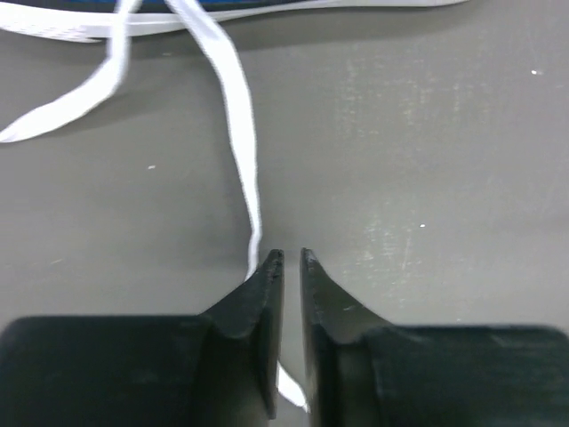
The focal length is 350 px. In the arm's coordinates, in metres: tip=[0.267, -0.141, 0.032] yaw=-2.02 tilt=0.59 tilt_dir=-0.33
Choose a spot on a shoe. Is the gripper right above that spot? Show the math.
Shoe: pixel (84, 21)
Spot straight below the gripper: (295, 242)
Offset right in the picture ≈ -0.072 m
Offset up in the picture ≈ 0.093 m
Picture right, in the arm's axes = (cos(yaw), sin(yaw)) = (cos(-2.02), sin(-2.02)) = (-0.434, -0.901)
Picture up, in the arm's axes = (-sin(yaw), cos(yaw)) = (0.901, -0.434)
Move = offset right × picture right + offset up × picture up = -0.072 × (-0.434, -0.901) + 0.093 × (0.901, -0.434) = (0.115, 0.025) m
New position = tip + move = (0.267, -0.141) + (0.115, 0.025) = (0.382, -0.116) m
Length of the move = √(0.115² + 0.025²) = 0.118 m
Lined up (within 0.02 m)? 0.118 ≥ 0.02, so no
